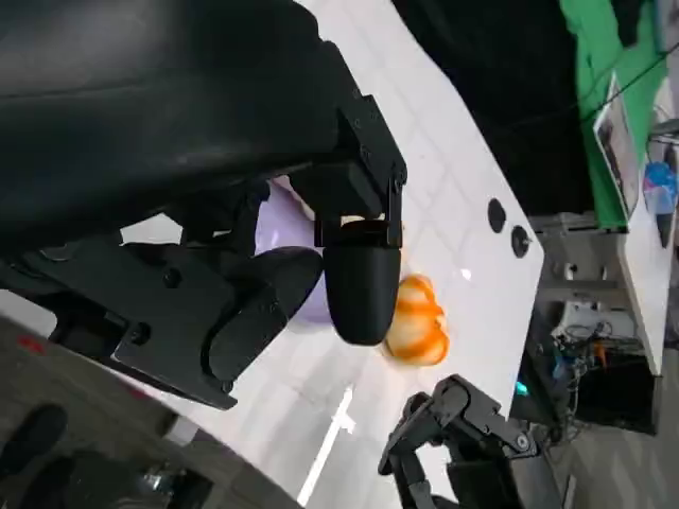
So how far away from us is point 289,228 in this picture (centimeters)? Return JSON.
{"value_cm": 38}

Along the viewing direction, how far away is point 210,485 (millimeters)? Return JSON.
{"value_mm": 1042}

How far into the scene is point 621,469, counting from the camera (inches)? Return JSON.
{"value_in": 123}

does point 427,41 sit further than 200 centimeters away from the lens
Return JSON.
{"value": false}

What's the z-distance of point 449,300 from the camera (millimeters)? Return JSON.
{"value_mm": 564}

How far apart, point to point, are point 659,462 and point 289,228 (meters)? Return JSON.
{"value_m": 4.96}

